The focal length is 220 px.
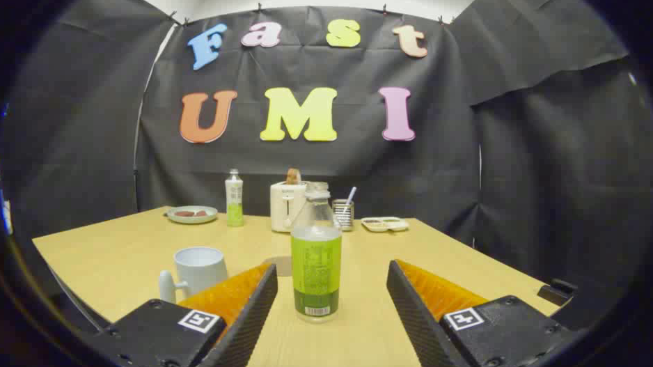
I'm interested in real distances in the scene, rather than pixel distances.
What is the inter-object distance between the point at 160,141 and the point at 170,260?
94.6 cm

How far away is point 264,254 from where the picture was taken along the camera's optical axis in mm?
494

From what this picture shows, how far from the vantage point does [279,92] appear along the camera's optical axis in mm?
998

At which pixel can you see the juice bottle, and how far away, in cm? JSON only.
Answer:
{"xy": [316, 256], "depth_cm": 24.1}

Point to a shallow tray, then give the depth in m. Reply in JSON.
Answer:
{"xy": [385, 224], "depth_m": 0.742}

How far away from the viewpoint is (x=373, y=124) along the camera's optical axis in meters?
0.981

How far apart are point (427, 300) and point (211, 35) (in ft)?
5.288

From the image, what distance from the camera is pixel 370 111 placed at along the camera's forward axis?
98.4cm

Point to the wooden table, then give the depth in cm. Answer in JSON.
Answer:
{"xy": [361, 338], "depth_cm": 21.0}

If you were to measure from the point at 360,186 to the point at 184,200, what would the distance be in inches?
35.00

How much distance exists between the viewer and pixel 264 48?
3.194 ft

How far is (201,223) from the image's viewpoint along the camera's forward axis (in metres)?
0.717

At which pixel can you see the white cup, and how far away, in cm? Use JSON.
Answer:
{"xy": [198, 269], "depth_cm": 23.8}

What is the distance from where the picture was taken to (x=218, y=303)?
0.090 meters

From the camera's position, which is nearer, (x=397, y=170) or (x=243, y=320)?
(x=243, y=320)

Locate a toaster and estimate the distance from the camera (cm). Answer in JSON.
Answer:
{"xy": [288, 205], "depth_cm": 68.7}

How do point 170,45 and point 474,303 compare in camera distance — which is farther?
point 170,45

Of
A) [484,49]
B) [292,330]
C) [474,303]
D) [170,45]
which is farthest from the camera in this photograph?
[170,45]

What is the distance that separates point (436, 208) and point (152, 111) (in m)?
1.680

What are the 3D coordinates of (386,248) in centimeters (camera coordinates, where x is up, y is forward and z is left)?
(-19.6, 55.2, -15.4)

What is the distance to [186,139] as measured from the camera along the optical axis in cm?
98.4

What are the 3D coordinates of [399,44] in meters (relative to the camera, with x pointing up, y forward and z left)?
(0.879, 0.957, -0.397)

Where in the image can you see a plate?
(191, 214)
